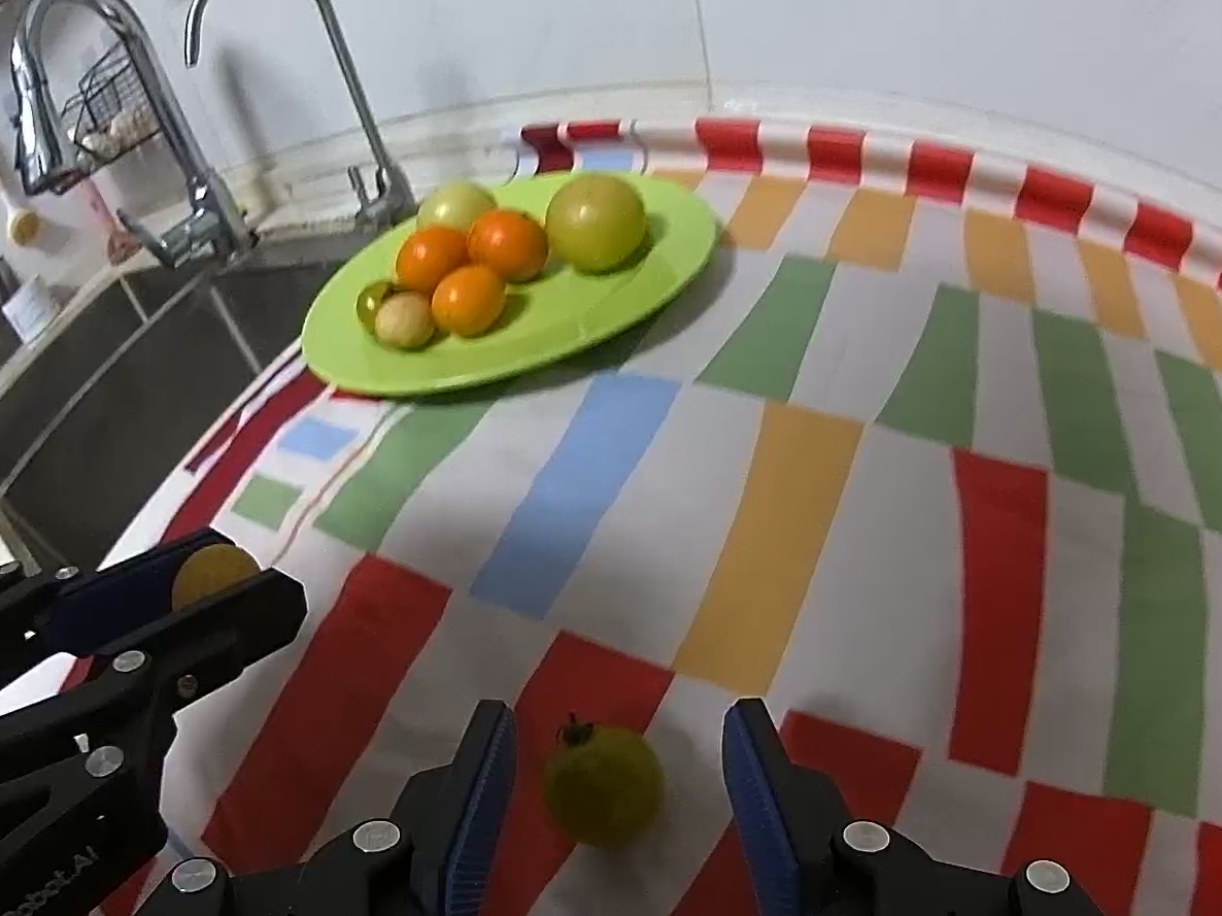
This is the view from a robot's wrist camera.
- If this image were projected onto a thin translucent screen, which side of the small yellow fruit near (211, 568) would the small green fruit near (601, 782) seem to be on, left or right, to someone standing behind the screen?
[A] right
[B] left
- [B] left
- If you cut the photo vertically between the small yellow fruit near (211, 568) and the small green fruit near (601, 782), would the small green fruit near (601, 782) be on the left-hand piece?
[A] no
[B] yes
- [A] no
